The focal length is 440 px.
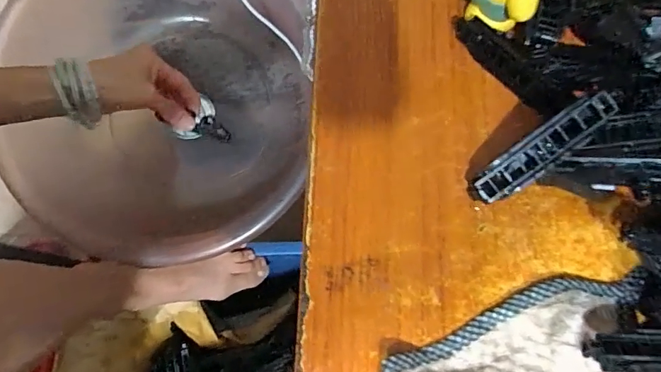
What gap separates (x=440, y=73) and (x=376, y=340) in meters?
0.156

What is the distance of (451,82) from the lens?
25.9 cm

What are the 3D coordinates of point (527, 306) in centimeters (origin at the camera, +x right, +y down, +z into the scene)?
(9.5, 5.8, 21.2)

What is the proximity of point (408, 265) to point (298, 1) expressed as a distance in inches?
14.29

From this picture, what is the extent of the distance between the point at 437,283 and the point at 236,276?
0.324m

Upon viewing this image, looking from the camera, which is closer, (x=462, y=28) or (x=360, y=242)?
(x=360, y=242)

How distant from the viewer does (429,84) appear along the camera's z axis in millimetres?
259

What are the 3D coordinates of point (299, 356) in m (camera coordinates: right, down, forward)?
(-0.015, 0.081, 0.210)

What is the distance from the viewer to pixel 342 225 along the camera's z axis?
0.231 m

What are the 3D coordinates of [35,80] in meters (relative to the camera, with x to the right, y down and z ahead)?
(-0.244, -0.088, 0.365)

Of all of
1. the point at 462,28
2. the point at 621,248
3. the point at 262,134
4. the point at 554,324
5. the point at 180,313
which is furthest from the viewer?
the point at 262,134

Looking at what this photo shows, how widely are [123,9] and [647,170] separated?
1.932ft

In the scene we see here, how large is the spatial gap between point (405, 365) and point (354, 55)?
173 mm

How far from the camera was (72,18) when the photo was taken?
1.839 ft

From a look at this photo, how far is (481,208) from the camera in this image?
9.23 inches

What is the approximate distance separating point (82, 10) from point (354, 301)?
1.786ft

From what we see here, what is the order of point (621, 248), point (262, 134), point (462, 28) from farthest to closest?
point (262, 134)
point (462, 28)
point (621, 248)

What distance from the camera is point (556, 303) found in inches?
8.25

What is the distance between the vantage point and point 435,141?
24.6 centimetres

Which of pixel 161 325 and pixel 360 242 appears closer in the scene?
pixel 360 242

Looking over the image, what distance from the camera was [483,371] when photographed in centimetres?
20.4

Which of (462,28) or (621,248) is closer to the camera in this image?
(621,248)

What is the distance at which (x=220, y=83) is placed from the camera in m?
0.590
